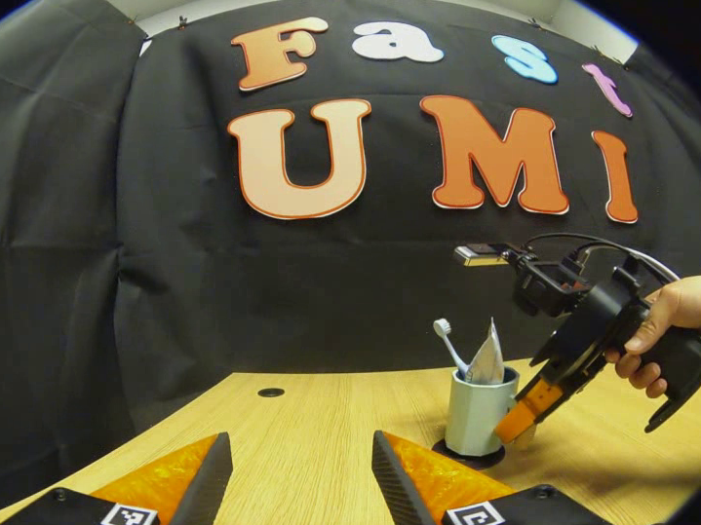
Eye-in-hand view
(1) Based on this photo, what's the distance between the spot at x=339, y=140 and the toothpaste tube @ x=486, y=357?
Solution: ~55.8 centimeters
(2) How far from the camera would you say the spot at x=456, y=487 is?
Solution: ~7.8 centimeters
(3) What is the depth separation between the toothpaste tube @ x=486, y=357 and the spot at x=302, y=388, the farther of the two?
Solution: ~26.2 centimeters
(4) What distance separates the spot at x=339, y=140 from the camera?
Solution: ~64.2 centimeters
